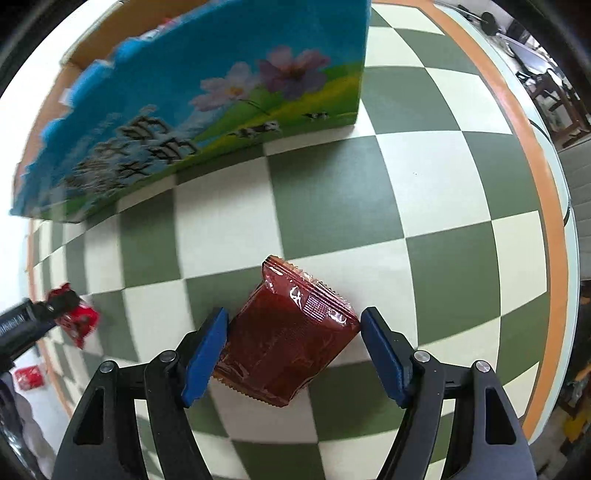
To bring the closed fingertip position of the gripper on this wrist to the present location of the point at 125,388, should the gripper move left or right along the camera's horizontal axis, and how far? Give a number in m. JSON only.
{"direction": "left", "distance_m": 0.067}

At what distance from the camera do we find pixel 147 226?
173mm

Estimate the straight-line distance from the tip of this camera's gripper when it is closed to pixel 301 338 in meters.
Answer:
0.02

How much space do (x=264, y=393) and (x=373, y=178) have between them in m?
0.16

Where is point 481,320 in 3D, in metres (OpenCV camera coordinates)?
(0.152, 0.056, 0.133)

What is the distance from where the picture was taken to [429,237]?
142 mm

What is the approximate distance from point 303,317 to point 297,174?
0.10 m

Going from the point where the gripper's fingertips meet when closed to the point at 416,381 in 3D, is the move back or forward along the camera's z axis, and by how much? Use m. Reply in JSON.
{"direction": "back", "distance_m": 0.065}

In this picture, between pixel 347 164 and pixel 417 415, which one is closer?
pixel 417 415

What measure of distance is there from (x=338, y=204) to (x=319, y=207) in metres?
0.01

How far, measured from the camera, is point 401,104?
0.14m

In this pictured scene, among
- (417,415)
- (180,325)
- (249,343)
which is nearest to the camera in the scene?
(417,415)

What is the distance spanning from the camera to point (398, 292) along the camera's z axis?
0.473ft

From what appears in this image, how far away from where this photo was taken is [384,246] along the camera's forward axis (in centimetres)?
14.6

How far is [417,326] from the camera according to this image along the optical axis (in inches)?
5.56

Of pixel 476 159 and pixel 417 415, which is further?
pixel 476 159

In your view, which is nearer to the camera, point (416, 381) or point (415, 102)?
point (416, 381)

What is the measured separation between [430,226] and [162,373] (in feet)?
0.58

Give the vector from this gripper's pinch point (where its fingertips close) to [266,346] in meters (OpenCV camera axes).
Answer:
(-0.017, 0.017, -0.009)

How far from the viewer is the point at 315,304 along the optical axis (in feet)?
0.39

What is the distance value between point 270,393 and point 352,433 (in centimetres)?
9.8

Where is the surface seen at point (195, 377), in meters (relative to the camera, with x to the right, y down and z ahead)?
(-0.039, 0.050, 0.073)

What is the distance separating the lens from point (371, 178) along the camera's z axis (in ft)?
0.49

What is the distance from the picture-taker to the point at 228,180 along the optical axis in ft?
0.53

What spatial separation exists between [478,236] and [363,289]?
10.5 centimetres

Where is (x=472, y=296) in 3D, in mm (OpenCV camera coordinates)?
(138, 35, 135)

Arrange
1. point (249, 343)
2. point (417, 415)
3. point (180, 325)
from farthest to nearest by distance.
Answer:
point (180, 325)
point (249, 343)
point (417, 415)
